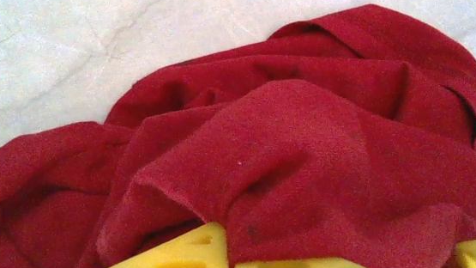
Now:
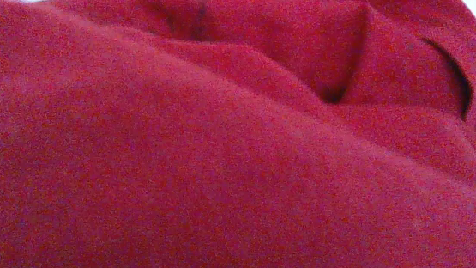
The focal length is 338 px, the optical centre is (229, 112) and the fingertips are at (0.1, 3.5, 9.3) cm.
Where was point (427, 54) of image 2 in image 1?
[449, 98]
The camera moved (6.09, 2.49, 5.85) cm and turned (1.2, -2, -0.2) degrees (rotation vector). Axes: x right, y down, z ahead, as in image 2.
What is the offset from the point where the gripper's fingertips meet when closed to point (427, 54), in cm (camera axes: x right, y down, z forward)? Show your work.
Match in image 1: (449, 98)
Lens distortion: small
Without the rotation = (449, 98) rotated by (-1.2, 2, 0.2) degrees = (466, 106)
Disparity in y = 106 - 54 = 52 px
Pixels from centre = 106 - 112 = -6 px
Depth = (focal length * move down - pixels from centre * move ahead) / disparity = (338 * 2.49 - (-6) * 5.85) / 52 = (841.62 - (-35.1)) / 52 = 876.72 / 52 = 16.9 cm
Right of the camera = (x - centre x) * depth / focal length = (427 - 229) * 16.9 / 338 = 9.9 cm
Down from the camera = (y - centre y) * depth / focal length = (54 - 112) * 16.9 / 338 = -2.9 cm
From the fingertips = (right, down, depth) - fingertips = (9.9, -2.9, 16.9) - (0.1, 3.5, 9.3) = (9.8, -6.4, 7.6) cm
Between the fingers? no
